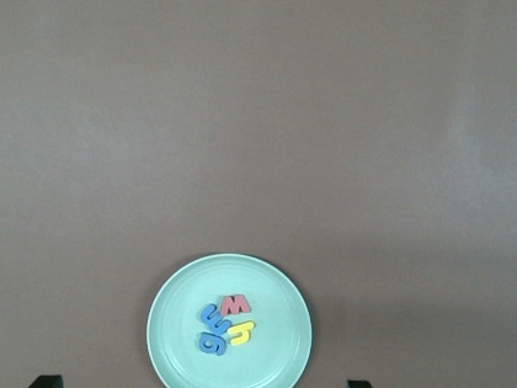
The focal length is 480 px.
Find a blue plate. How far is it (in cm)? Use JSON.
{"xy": [235, 371], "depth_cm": 59.8}
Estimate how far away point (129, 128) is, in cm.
58.9
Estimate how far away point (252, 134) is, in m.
0.59
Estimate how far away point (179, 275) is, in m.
0.58
